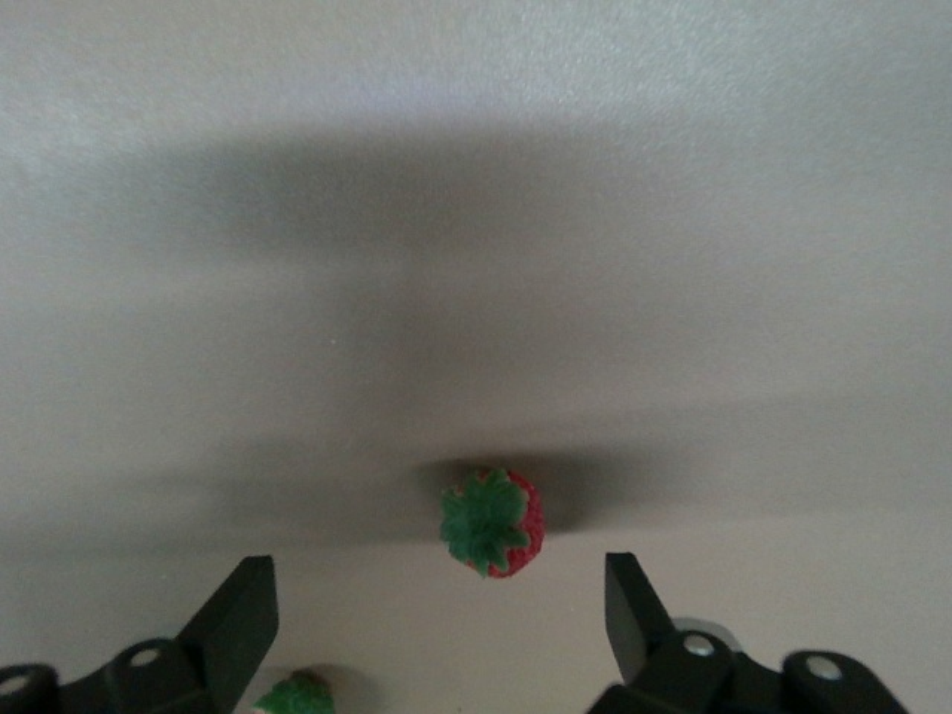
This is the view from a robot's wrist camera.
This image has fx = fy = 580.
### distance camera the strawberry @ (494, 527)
6.9 in.

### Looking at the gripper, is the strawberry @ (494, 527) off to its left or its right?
Right.

